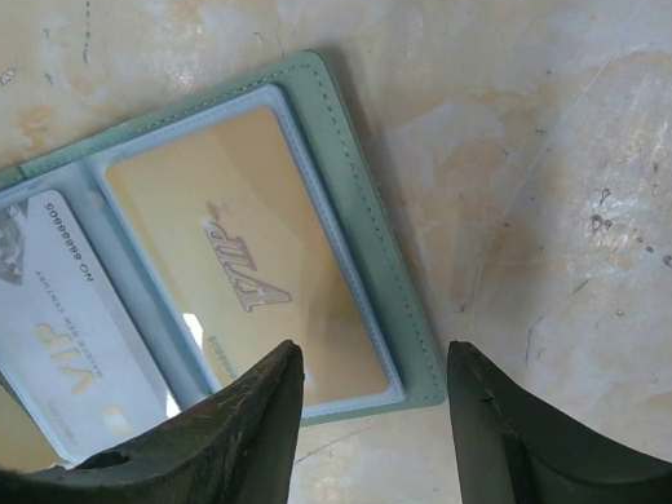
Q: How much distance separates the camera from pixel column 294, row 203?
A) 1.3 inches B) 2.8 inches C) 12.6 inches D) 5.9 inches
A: D
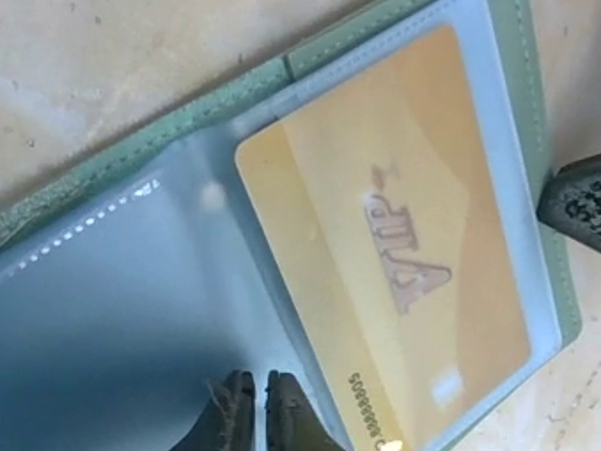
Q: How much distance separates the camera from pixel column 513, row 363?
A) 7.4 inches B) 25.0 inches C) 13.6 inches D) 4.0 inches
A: A
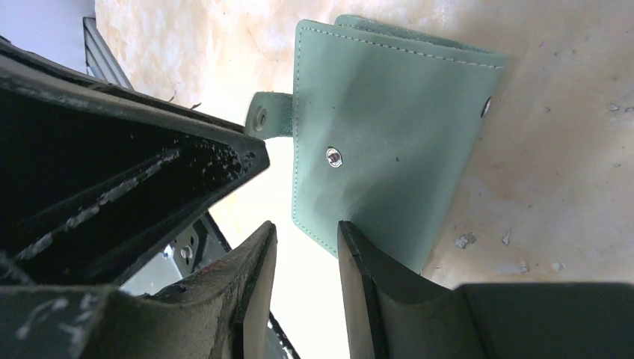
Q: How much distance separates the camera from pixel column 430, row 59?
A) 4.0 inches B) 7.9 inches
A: A
